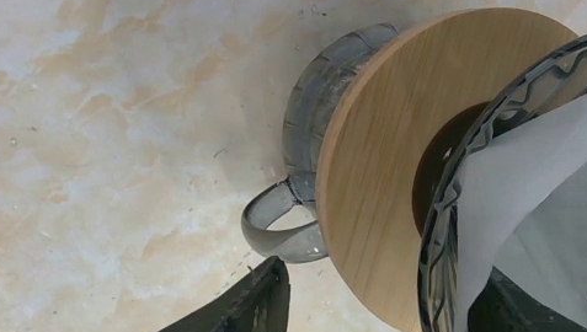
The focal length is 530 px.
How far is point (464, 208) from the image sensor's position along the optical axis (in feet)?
0.344

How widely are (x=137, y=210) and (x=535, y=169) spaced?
20.6 centimetres

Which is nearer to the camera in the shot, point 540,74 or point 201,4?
point 540,74

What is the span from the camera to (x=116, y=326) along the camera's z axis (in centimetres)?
27.3

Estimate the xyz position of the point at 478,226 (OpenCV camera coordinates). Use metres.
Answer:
(0.036, 0.012, 0.099)

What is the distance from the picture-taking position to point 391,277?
0.179 m

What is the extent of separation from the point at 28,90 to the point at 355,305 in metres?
0.191

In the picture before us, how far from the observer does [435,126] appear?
0.167 m

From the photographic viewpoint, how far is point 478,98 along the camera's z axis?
16.8 centimetres

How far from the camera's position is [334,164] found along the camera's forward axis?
16.5cm

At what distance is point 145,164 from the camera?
0.258 m

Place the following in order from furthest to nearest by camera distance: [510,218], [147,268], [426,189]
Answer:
[147,268] > [426,189] > [510,218]

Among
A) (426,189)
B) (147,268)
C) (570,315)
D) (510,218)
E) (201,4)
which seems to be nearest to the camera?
(510,218)

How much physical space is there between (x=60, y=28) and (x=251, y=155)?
95 millimetres

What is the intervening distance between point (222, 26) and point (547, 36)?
143mm

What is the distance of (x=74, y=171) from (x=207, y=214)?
0.199 ft

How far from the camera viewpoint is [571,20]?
0.289 meters

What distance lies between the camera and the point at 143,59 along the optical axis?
9.77 inches

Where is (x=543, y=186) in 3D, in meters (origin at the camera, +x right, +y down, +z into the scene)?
(0.046, 0.004, 0.093)

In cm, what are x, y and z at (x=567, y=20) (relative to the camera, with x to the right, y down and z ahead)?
(15.6, -8.4, 28.8)

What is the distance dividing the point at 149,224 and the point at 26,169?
0.056m

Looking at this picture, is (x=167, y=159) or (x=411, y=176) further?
(x=167, y=159)
